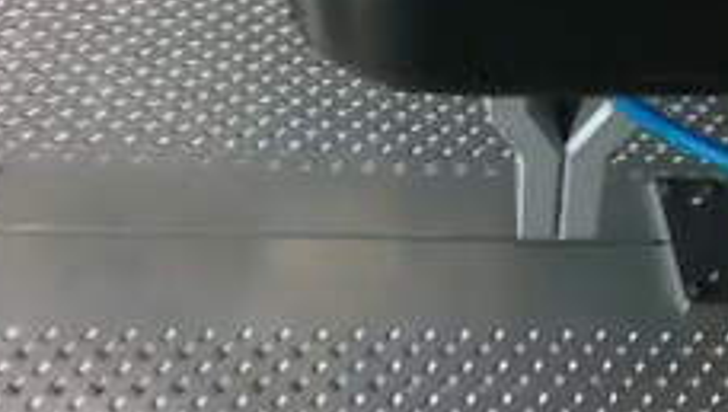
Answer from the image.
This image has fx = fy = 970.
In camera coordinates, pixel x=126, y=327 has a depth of 54.5 centimetres.
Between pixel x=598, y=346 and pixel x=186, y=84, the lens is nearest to pixel x=598, y=346.
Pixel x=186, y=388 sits 52.7 centimetres from the camera.
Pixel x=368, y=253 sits 58.2 centimetres from the camera.
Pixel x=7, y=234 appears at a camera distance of 57.9 centimetres.
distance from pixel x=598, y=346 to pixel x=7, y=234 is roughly 34.0 centimetres
